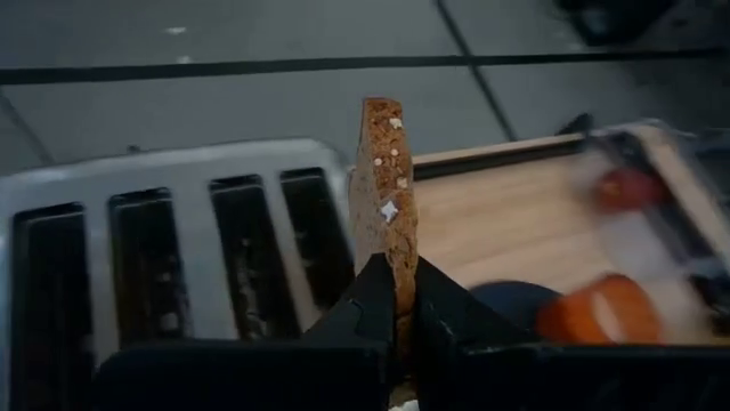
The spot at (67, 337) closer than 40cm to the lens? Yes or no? Yes.
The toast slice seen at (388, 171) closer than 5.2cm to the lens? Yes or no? No.
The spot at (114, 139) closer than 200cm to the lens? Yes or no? Yes.
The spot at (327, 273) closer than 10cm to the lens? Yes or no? No.
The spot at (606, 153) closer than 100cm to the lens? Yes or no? Yes.
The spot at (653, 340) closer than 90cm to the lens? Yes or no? Yes.
